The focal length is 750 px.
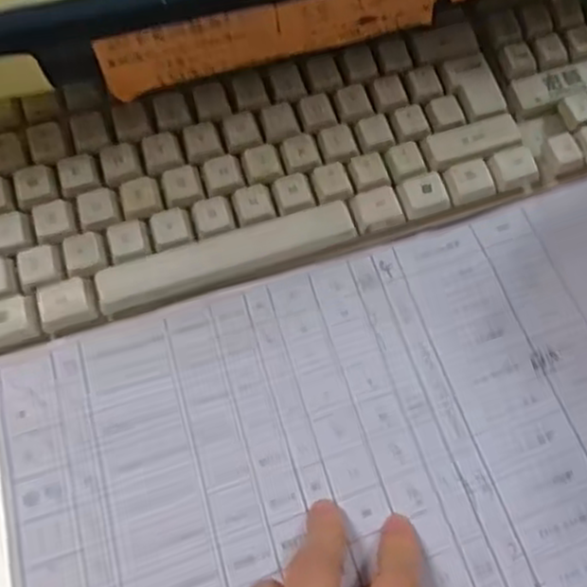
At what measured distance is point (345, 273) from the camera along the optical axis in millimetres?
354

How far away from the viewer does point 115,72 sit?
1.061 ft

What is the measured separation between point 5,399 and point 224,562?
112 millimetres

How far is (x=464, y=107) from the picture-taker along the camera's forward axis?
1.183ft

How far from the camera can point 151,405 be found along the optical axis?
13.19 inches

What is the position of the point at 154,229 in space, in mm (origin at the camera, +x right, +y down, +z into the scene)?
(-61, -30, 346)

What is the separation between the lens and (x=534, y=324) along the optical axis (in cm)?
33.5

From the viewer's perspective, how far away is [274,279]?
0.351 meters

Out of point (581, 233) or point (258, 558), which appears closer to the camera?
point (258, 558)

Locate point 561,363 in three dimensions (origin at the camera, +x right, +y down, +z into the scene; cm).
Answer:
(11.9, 3.1, 32.7)

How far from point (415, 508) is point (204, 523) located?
83 mm

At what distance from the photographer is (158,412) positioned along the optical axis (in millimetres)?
334

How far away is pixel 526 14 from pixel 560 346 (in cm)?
17.6

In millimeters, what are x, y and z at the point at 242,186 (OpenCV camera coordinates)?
(-23, -51, 352)

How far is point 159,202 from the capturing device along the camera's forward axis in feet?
1.151

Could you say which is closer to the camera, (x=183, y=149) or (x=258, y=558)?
(x=258, y=558)

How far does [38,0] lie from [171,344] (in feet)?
0.497

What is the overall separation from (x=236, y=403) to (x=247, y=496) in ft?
0.122

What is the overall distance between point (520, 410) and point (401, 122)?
14.6cm

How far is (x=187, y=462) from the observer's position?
1.068ft
